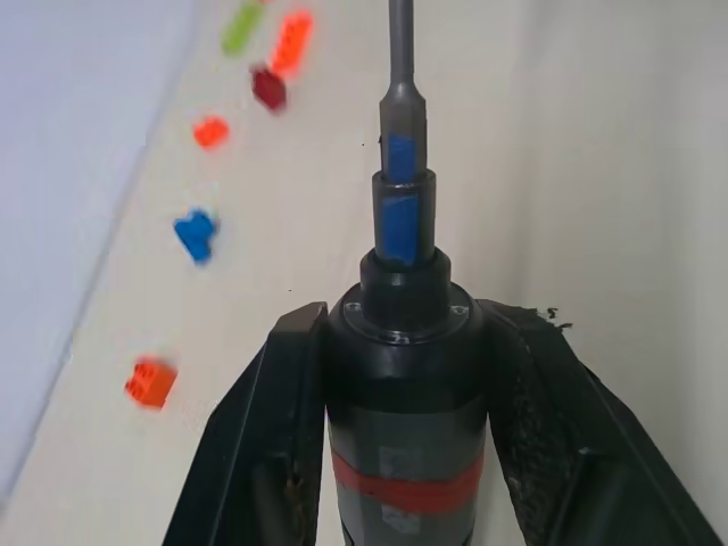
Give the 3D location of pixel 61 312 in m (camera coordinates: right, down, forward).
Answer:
(-0.307, 0.035, 0.450)

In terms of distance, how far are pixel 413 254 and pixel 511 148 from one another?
195 mm

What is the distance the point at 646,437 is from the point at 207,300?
0.324m

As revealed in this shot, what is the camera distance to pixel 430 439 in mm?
80

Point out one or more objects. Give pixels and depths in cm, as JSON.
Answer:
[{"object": "electric screwdriver", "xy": [405, 455], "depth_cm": 8.2}]

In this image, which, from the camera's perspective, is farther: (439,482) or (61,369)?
(61,369)

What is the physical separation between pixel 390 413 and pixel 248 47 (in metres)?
0.490

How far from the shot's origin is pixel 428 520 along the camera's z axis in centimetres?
9.0

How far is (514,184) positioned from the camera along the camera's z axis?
0.770 ft

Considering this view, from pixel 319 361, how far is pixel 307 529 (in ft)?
0.088

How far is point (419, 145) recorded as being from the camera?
0.071 m

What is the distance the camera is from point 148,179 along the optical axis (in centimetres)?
48.5

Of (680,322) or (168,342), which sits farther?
(168,342)

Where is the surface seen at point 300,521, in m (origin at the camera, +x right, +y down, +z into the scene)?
(-0.010, 0.036, 0.066)

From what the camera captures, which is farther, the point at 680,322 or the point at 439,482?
the point at 680,322

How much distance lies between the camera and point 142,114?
531 millimetres

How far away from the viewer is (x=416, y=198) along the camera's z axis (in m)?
0.072

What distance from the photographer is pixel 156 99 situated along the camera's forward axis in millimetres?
548
